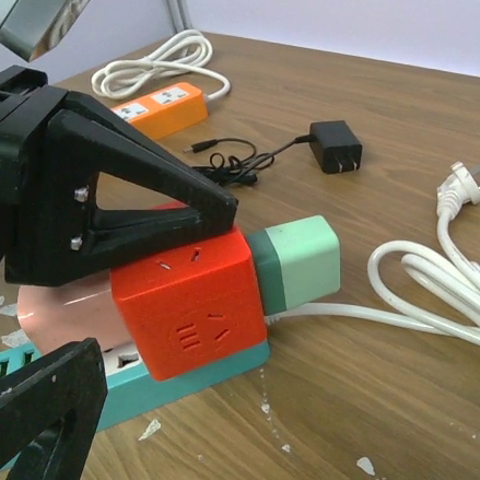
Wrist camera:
Q1. Would the NumPy slice img[:, :img.shape[1] // 2] include the pink block at column 74, row 311?
a. yes b. no
A1. a

Q2. A list of the two items meant to run from right to left was accidentally written left to right. Which item heads that mistaken list, the pink block at column 74, row 311 or the red adapter?
a. the red adapter b. the pink block
A2. b

Q3. Would pushing the red adapter toward the gripper mean moving it leftward in the camera's view?
a. yes b. no
A3. b

